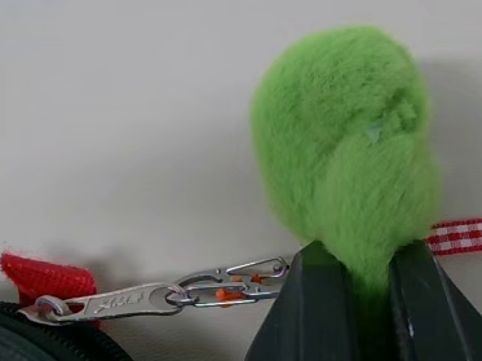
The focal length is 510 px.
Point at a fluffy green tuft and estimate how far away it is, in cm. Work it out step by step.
Location: (341, 106)
Opposite edges: (279, 218), (437, 197)
Apparent span = sqrt((437 - 279)**2 + (218 - 197)**2) = 159 px
True span ~ 2.8 cm
Distance = focal length * true span / apparent span = 510 * 2.8 / 159 = 9.0 cm
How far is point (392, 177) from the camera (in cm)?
8.1
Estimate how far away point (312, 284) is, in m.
0.072
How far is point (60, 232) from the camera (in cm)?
13.8
